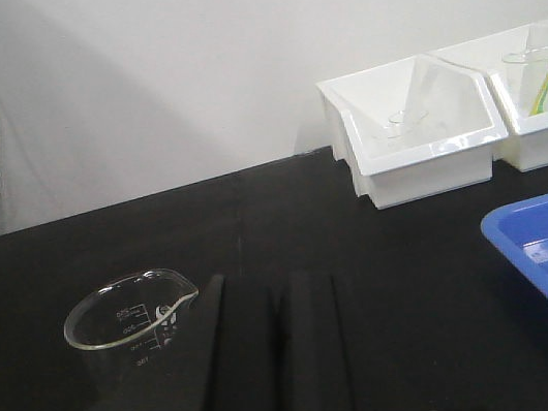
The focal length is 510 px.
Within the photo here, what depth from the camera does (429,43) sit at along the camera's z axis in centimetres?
75.8

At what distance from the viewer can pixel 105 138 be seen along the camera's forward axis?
2.569ft

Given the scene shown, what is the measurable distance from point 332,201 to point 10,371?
0.374m

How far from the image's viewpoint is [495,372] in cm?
33.0

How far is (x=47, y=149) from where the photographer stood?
78.3cm

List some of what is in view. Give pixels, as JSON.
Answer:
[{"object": "clear beaker", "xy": [128, 315]}]

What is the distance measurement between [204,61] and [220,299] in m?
0.691

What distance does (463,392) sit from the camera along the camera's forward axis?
0.323 metres

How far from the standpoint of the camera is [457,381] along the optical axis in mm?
332

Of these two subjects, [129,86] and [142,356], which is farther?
[129,86]

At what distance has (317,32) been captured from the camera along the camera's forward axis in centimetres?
74.1

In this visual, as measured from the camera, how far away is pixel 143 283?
1.229ft

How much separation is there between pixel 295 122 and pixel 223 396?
73.4cm

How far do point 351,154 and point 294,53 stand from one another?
25.1 cm

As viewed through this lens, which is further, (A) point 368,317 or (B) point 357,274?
(B) point 357,274

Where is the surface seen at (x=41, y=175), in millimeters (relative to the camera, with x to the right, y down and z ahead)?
(-360, -48, 798)

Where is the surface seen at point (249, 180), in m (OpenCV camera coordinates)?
(-0.036, -0.038, 0.757)
